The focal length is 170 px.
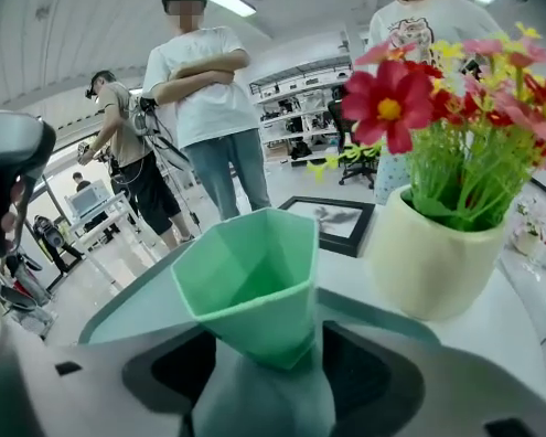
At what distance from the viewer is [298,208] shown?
282 millimetres

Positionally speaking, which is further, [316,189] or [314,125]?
[314,125]

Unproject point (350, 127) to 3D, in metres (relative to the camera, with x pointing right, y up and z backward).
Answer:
(0.801, 0.957, -1.583)

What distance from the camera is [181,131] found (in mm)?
623

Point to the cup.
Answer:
(248, 274)

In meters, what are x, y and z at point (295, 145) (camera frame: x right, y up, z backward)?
(0.434, 1.431, -3.157)

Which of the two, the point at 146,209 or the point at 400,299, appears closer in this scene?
the point at 400,299

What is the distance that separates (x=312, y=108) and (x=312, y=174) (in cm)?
116.1

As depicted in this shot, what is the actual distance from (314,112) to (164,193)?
2667 mm

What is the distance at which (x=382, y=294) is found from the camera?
0.117 m

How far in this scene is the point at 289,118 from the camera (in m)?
2.944

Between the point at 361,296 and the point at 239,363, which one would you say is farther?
the point at 361,296

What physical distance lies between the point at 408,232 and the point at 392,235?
0.020 metres

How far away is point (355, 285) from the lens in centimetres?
13.5

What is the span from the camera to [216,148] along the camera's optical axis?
2.232 ft

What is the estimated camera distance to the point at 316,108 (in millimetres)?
2550

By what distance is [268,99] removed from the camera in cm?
275.8

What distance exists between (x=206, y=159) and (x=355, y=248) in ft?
2.327
